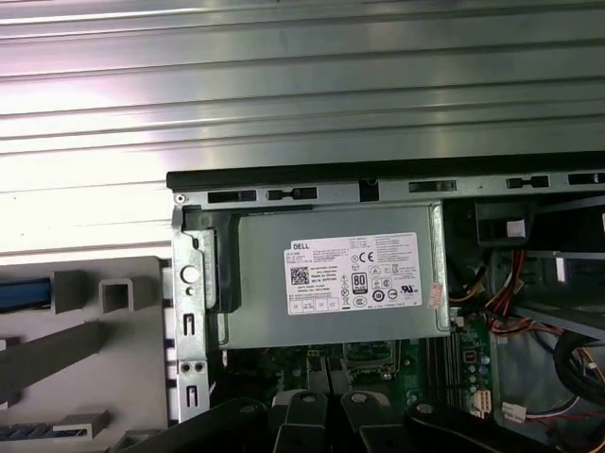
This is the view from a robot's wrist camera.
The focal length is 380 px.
Depth reading at the spot at pixel [587, 98]? Measure in millimeters.
388 mm.
Please tell me the depth of the spot at pixel [536, 268] as seen from the camera. Measure in millimeters.
361 mm.
Checking: how far is the spot at pixel [320, 415] from my camera right now? Measure in millimeters.
102 mm.
What distance separates the spot at pixel [320, 415] from the spot at pixel [258, 88]? Measure in millimeters.
347 mm.
Which is further into the scene, the spot at pixel [258, 88] or the spot at pixel [395, 227]?
The spot at pixel [258, 88].
I'm trying to figure out if the spot at pixel [423, 234] or the spot at pixel [264, 99] is closer to the camera. Which?
The spot at pixel [423, 234].
